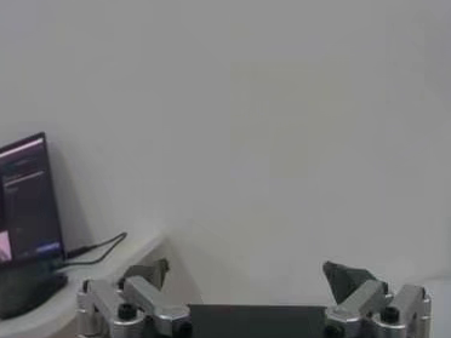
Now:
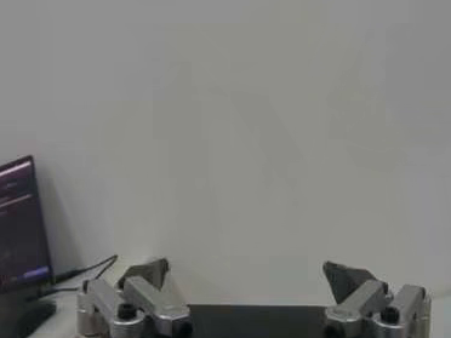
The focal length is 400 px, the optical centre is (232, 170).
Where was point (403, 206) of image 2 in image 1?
[413, 186]
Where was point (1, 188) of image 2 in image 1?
[14, 165]
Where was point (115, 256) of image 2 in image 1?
[124, 233]
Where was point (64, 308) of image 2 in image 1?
[75, 281]
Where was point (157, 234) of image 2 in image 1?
[166, 212]
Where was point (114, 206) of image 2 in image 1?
[125, 183]
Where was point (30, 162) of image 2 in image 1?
[42, 139]
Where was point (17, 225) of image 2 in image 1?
[29, 201]
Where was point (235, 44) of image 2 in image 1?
[247, 21]
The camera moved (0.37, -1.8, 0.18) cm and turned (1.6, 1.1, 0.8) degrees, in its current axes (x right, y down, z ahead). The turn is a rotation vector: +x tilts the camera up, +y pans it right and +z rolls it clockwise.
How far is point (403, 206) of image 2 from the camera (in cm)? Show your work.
Match in image 1: (413, 186)
Lens distortion: small
With the camera's turn undone = (413, 186) rotated by (-1.6, -1.1, -0.8) degrees = (404, 195)
Disparity in y = 195 - 206 = -11 px
Pixels from centre = 195 - 170 = 25 px
Depth = (focal length * move down - pixels from centre * move ahead) / disparity = (400 * (-1.8) - 25 * 0.18) / (-11) = (-720 - 4.5) / (-11) = -724.5 / (-11) = 65.9 cm
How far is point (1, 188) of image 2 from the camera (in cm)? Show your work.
Match in image 1: (14, 165)
Lens distortion: small
With the camera's turn undone = (14, 165) rotated by (-1.6, -1.1, -0.8) degrees = (4, 179)
Disparity in y = 179 - 188 = -9 px, too small to triangulate
Depth ~ 78.4 cm
